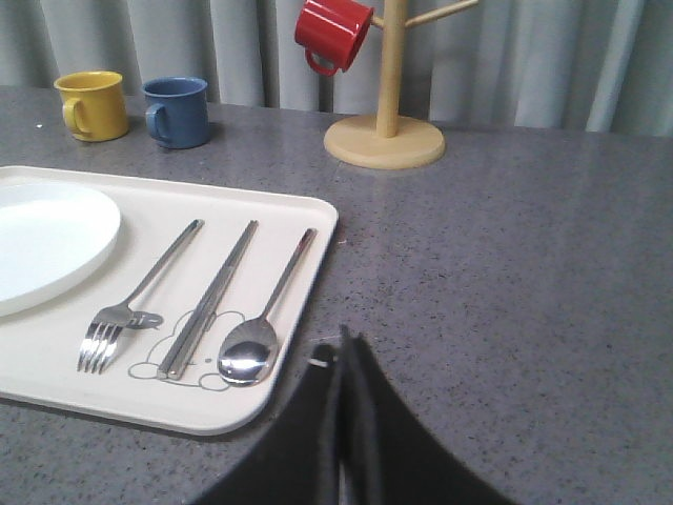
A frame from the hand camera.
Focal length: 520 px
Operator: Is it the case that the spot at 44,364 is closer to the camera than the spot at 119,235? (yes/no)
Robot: yes
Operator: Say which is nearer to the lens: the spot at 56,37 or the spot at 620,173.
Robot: The spot at 620,173 is nearer.
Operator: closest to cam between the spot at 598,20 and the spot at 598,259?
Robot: Pretty sure it's the spot at 598,259.
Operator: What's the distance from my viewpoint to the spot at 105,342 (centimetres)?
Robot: About 34.0 centimeters.
